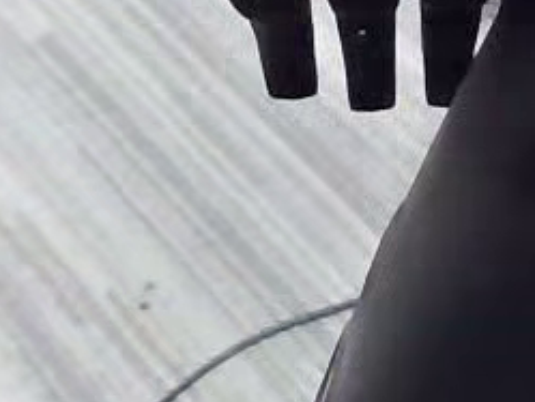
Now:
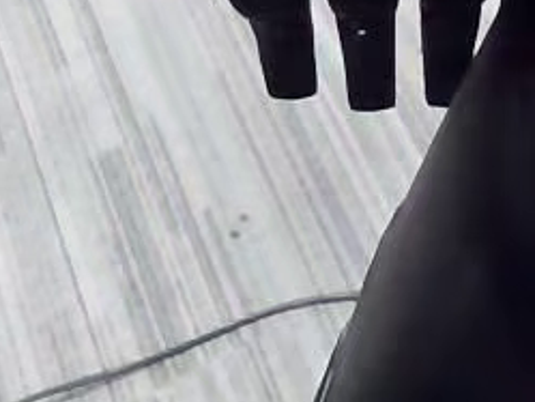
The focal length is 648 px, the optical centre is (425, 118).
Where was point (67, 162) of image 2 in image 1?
out of view
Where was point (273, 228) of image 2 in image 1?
[184, 288]
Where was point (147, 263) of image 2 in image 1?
[62, 365]
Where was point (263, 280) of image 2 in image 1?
[186, 342]
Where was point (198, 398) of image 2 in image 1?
out of view
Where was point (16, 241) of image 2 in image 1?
out of view
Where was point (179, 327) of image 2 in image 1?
out of view
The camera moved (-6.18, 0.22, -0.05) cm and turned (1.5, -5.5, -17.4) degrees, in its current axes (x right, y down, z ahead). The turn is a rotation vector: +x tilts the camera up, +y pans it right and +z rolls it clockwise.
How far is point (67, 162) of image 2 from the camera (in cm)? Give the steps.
Match in image 1: out of view, so can't triangulate
Estimated depth ≈ 65.2 cm
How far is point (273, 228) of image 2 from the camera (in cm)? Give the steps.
Match in image 1: (184, 288)
Lens distortion: small
Without the rotation = (184, 288) rotated by (-1.5, 5.5, 17.4) degrees = (210, 231)
Shift in x = 210 − 273 = -63 px
Pixels from centre = 210 − 425 = -215 px
Depth = (focal length × move right − pixels from centre × move ahead) ÷ shift = (648 × (-6.18) − (-215) × (-0.05)) ÷ (-63) = (-4004.64 − 10.75) ÷ (-63) = -4015.39 ÷ (-63) = 63.7 cm
